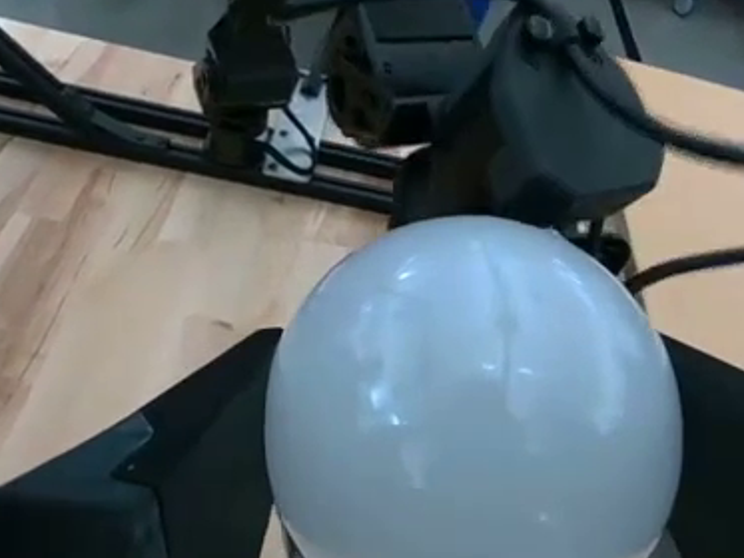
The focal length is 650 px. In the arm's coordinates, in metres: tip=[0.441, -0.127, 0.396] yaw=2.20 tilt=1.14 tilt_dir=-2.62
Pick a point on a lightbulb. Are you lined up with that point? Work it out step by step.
Lightbulb: pixel (475, 405)
Where the gripper would land, going straight down: (458, 354)
Error right in the picture: about -0.006 m (as if seen from straight overhead; perspective puts the point's pixel right of the landing spot)
Error up in the picture: about -0.022 m
Picture right, in the arm's axes = (cos(yaw), sin(yaw)) = (cos(2.20), sin(2.20)) = (-0.589, 0.808)
Picture up, in the arm's axes = (-sin(yaw), cos(yaw)) = (-0.808, -0.589)
Move = error right * picture right + error up * picture up = -0.006 * (-0.589, 0.808) + (-0.022) * (-0.808, -0.589) = (0.021, 0.008) m
Target = tip + move = (0.441, -0.127) + (0.021, 0.008) = (0.462, -0.119) m
Distance to move = sqrt(0.021^2 + 0.008^2) = 0.022 m
Lined up (within 0.02 m)? 0.022 >= 0.02, so no
